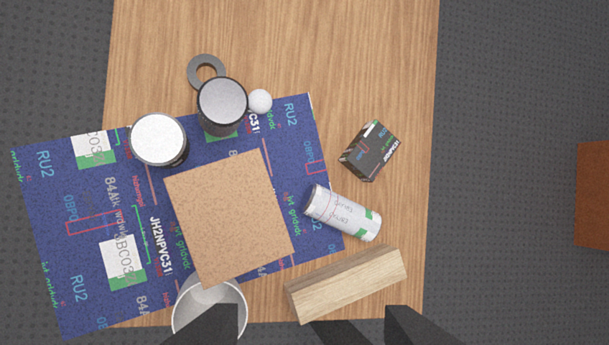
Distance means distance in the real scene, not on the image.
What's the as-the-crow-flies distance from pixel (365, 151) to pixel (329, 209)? roughly 11.7 cm
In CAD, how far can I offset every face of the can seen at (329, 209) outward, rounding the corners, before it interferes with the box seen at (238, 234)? roughly 6.6 cm
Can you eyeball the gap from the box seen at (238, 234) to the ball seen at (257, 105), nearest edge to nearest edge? roughly 7.8 cm
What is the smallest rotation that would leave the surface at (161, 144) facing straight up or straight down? roughly 0 degrees
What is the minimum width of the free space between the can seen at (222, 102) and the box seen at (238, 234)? roughly 4.1 cm
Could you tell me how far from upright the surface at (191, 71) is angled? roughly 90 degrees
